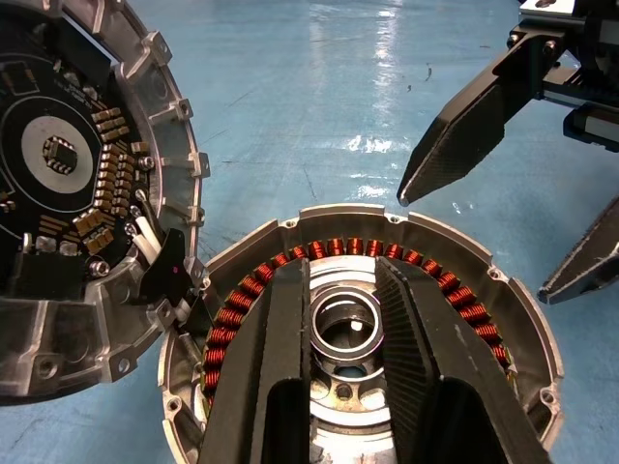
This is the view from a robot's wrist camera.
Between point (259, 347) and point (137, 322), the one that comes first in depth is point (259, 347).
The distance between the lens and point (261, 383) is 6.1cm.
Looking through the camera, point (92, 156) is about 8.9cm away.
